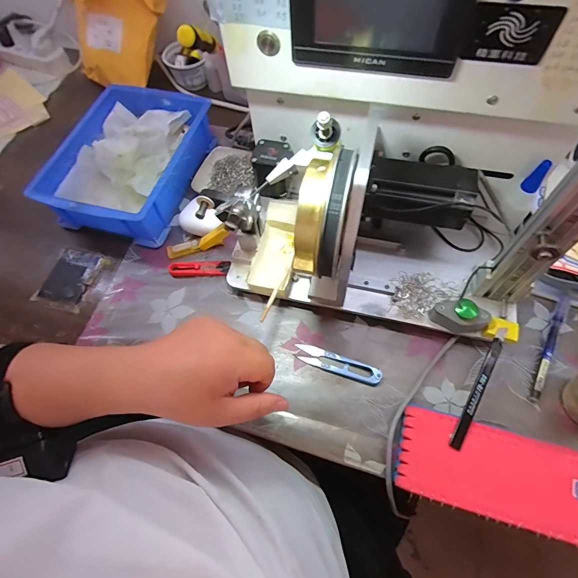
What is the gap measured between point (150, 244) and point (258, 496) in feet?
1.20

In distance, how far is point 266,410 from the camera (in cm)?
30.1

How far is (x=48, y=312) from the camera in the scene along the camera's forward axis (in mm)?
489

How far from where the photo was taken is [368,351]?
43.3 cm

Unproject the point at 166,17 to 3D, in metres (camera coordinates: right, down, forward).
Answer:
(-0.199, -0.439, 0.591)

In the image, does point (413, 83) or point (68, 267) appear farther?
point (68, 267)

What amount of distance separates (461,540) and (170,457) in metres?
0.91

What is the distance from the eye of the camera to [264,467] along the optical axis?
37.1 cm

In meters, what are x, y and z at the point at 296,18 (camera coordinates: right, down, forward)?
(0.006, -0.222, 0.299)

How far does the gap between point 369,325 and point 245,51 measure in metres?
0.32

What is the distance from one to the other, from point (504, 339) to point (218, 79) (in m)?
0.61

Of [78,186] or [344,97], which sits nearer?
[344,97]

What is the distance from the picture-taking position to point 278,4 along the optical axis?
291 mm

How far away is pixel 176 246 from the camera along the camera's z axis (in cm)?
51.6

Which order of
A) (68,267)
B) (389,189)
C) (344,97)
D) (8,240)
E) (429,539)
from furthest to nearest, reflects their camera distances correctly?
(429,539) → (8,240) → (68,267) → (389,189) → (344,97)

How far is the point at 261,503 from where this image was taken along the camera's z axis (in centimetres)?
31.4

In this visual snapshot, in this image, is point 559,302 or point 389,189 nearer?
point 389,189

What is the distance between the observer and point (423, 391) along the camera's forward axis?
1.332 ft

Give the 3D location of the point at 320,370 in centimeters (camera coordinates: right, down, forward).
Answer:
(3.7, 9.5, 42.7)

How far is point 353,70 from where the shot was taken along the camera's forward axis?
327mm

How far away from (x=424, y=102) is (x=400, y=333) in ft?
0.81

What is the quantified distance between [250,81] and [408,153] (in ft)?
0.65

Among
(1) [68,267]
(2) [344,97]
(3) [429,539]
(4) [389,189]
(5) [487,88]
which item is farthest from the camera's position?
(3) [429,539]
